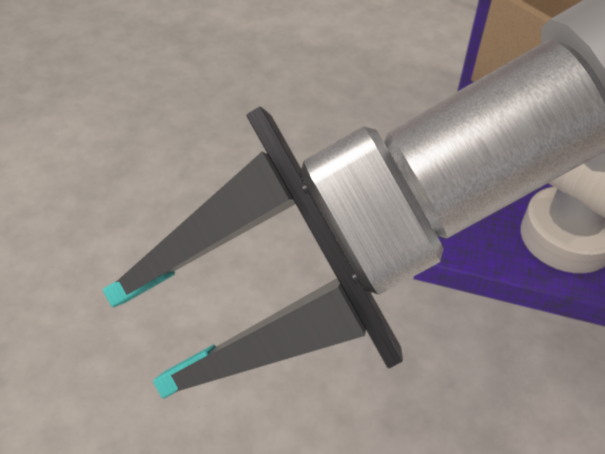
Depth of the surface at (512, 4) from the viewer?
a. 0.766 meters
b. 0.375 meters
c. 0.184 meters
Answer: a
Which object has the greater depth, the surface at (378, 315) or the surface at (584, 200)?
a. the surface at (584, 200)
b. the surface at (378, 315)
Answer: a
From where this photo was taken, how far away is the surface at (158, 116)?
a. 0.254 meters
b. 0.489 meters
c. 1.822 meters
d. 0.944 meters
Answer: c
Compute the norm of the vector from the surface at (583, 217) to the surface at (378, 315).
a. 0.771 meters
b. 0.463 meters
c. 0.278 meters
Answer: b
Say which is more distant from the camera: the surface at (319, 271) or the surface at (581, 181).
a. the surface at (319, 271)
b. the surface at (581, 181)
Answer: a
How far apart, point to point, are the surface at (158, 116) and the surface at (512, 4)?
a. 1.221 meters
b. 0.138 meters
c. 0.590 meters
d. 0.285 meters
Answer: a
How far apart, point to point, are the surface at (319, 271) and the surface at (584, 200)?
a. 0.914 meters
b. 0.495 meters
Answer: a
